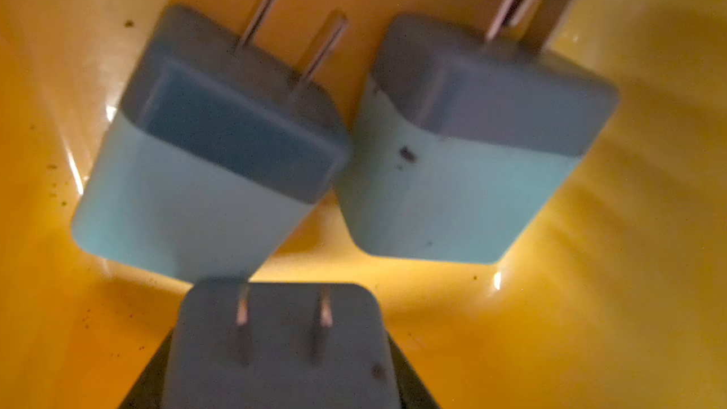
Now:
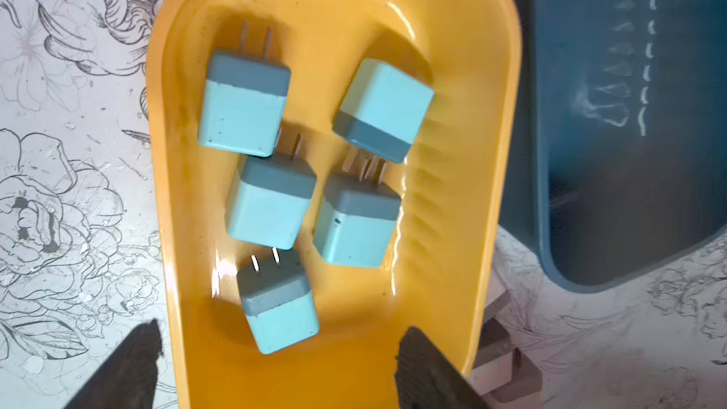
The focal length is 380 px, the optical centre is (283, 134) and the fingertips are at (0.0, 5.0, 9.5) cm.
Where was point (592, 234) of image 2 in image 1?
out of view
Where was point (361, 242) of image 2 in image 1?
[466, 214]
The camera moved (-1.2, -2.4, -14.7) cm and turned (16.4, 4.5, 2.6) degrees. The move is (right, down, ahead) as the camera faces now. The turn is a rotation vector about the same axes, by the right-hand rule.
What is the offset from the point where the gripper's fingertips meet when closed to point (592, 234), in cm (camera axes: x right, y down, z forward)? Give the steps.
In image 1: out of view, so can't triangulate
Depth by eye ≈ 25.7 cm
Right of the camera ≈ 21.0 cm
Down from the camera ≈ 6.4 cm
Offset = (right, down, depth) - fingertips = (21.0, 6.4, 25.7) - (0.0, 5.0, 9.5) = (21.0, 1.4, 16.2) cm
Between the fingers? no
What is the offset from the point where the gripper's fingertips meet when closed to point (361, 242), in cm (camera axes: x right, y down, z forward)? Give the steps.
In image 1: (466, 214)
Lens distortion: small
With the camera's turn undone = (466, 214) rotated by (-16.4, -4.5, -2.6) degrees = (453, 324)
Shift in x = 453 - 361 = 92 px
Pixels from centre = 453 - 283 = 170 px
Depth = (focal length · move right - pixels from centre · move ahead) / shift = (380 · (-1.2) - 170 · (-14.7)) / 92 = (-456 - (-2499)) / 92 = 2043 / 92 = 22.2 cm
Right of the camera ≈ 4.6 cm
Down from the camera ≈ 5.9 cm
Offset = (right, down, depth) - fingertips = (4.6, 5.9, 22.2) - (0.0, 5.0, 9.5) = (4.6, 0.9, 12.7) cm
Between the fingers? no
